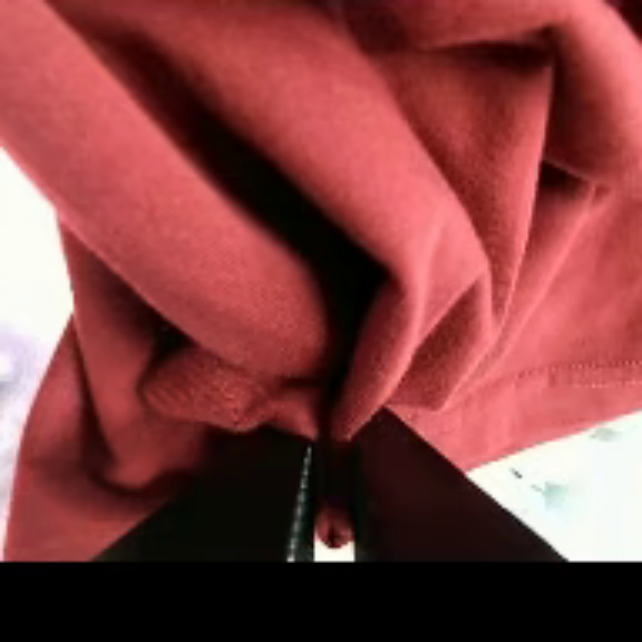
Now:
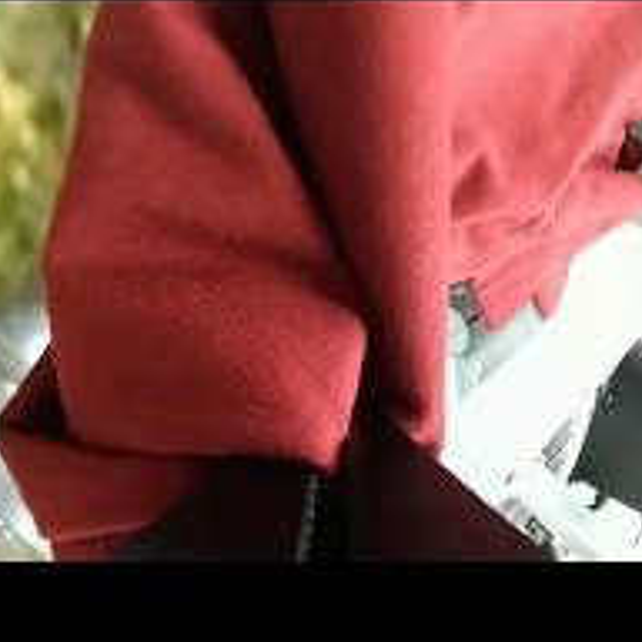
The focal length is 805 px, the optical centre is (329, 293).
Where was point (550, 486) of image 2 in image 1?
out of view
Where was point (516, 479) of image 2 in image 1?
out of view
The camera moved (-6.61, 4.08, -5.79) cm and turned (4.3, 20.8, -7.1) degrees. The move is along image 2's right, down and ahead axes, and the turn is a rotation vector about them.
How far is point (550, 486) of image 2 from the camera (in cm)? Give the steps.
In image 1: out of view, so can't triangulate
Depth by eye ~ 55.6 cm
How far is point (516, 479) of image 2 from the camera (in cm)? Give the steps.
In image 1: out of view, so can't triangulate
Depth by eye ~ 55.5 cm
